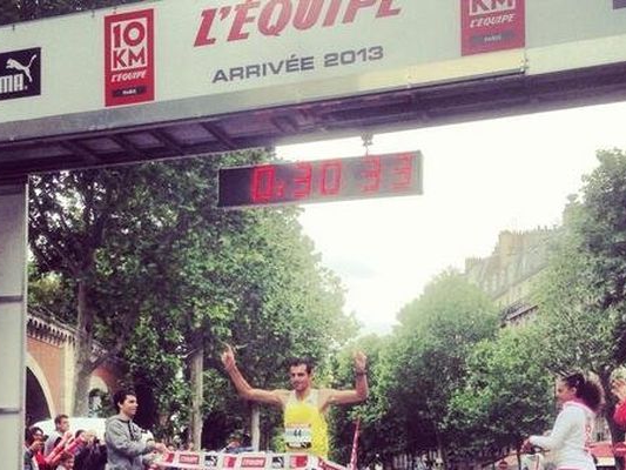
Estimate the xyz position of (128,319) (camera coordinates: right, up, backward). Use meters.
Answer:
(-5.25, -2.39, -31.03)

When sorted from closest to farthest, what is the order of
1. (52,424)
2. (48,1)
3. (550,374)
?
(48,1), (52,424), (550,374)

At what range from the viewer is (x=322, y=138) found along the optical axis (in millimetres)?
11315

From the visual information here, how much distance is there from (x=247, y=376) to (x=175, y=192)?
26551 millimetres

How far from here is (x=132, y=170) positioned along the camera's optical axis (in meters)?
26.1

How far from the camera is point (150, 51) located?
1083cm

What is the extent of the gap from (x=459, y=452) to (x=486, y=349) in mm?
7752

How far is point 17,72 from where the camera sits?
11353 mm

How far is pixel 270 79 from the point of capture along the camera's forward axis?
33.9 feet

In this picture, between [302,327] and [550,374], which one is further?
[550,374]

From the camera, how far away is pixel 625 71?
31.2ft

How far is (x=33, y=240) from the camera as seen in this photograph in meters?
29.5

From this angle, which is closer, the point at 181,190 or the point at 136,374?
the point at 181,190

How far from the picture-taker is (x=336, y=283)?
194 ft

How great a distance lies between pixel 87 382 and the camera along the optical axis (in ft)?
99.1

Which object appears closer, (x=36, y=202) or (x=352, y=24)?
(x=352, y=24)

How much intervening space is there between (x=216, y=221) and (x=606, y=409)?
30.3 m

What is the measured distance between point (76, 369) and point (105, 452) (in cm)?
1654

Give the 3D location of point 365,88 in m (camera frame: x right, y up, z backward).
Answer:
(0.48, 1.33, -9.93)

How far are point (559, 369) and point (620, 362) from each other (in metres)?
25.6

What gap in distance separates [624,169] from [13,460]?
2839cm

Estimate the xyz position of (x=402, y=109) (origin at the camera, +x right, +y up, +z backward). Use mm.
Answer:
(875, 1226, -10715)

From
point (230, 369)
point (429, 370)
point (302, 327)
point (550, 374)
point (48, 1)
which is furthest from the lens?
point (429, 370)
